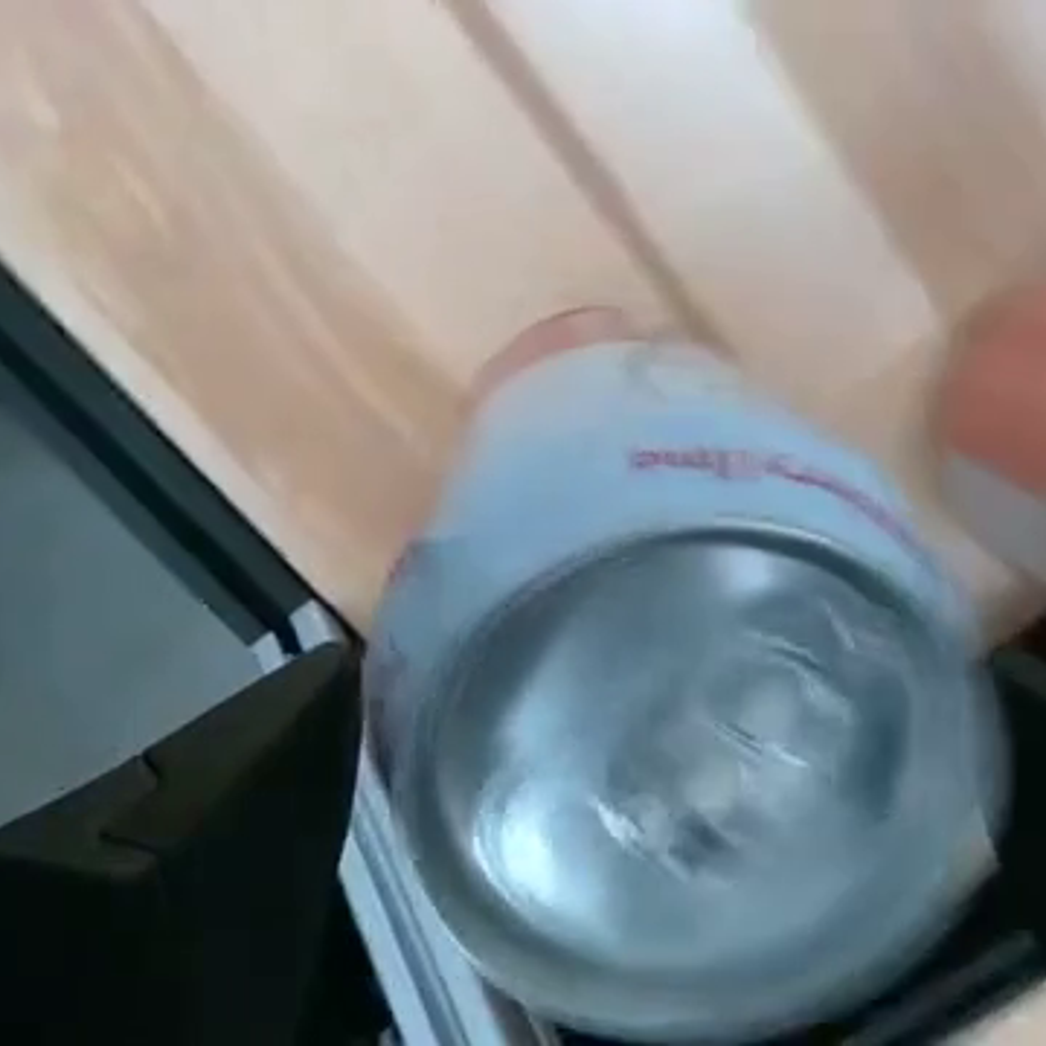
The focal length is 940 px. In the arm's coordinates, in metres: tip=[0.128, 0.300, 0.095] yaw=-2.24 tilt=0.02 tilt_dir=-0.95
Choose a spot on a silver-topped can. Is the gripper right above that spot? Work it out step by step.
Silver-topped can: pixel (681, 724)
Going straight down, the gripper lands at: (676, 685)
Offset right in the image ≈ -0.001 m
Offset up in the image ≈ 0.007 m, after correcting for the viewing angle (in raw pixels, the point is below the landing spot)
Image right, in the arm's axes = (cos(yaw), sin(yaw)) = (cos(-2.24), sin(-2.24)) = (-0.620, -0.784)
Image up, in the arm's axes = (-sin(yaw), cos(yaw)) = (0.784, -0.620)
Move = offset right * image right + offset up * image up = -0.001 * (-0.620, -0.784) + 0.007 * (0.784, -0.620) = (0.006, -0.004) m
Goal = tip + move = (0.128, 0.300) + (0.006, -0.004) = (0.134, 0.296) m
Length of the move = sqrt(0.006^2 + (-0.004)^2) = 0.007 m
Lined up (within 0.02 m)? 0.007 < 0.02, so yes
